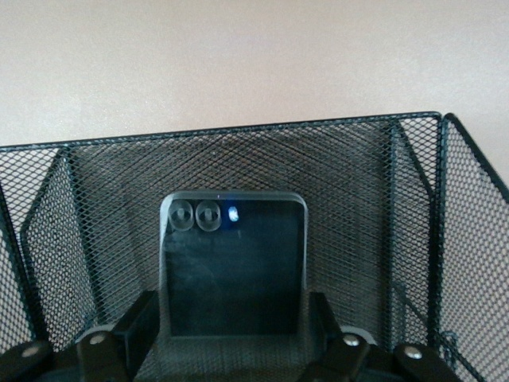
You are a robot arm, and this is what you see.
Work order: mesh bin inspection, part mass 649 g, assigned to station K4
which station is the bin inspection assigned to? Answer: Station K4
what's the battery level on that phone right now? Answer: Can't tell, the photo doesn't show the phone's charge.
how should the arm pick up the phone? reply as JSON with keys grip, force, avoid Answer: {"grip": "by the two side edges", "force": "light but firm", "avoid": "pressing on the camera lenses"}
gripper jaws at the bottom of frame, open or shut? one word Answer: Open
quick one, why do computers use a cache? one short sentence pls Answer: It keeps frequently used data close by so it can be read faster.
whats the distance gripper tips -> the squarish black phone at (232, 270)
Give it in cm. Answer: That's about 2.2 centimetres.
